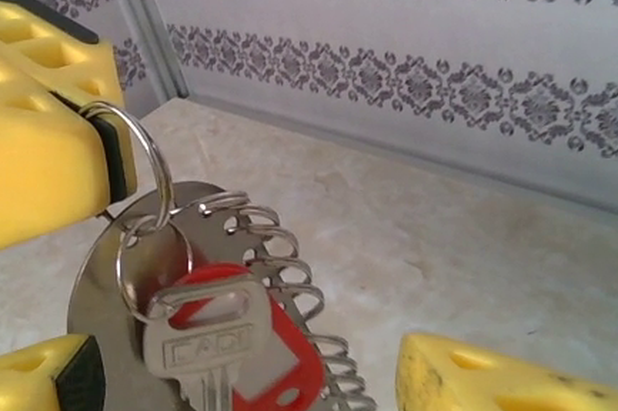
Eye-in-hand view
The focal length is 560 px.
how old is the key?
Can't tell the key's age from a photo.
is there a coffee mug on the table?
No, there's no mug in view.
Teleop check: in the wrist view, should I jog up or down to line up with the red plastic tag located at (280, 380), and how far? Answer in cm. Format: JSON Count up as positive.
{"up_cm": -2.1}
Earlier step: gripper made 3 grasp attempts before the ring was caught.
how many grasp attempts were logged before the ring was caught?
3 attempts
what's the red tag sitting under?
the silver key
Distance of the silver key located at (206, 361) from the gripper fingertips? Answer in cm. Format: JSON
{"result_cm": 1.5}
